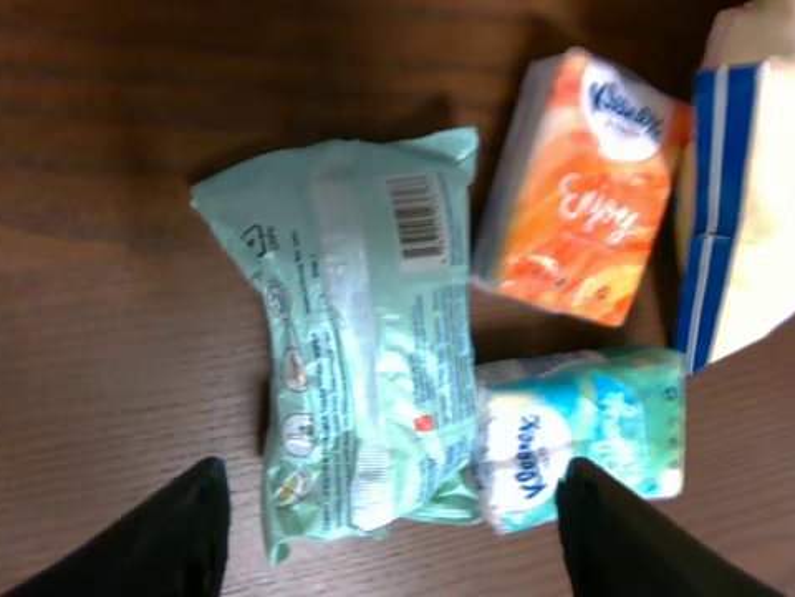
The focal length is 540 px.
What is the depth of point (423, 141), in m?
0.162
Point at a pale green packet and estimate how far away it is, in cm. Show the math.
Location: (337, 216)
Edges: (329, 143), (405, 516)
Size in the image = √((405 − 329)² + (516 − 143)²) = 381 px
Real size ≈ 10.9 cm
Depth = focal length × real size / size in the image = 540 × 10.9 / 381 = 15.4 cm
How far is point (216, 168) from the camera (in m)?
0.156
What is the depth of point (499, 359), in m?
0.194
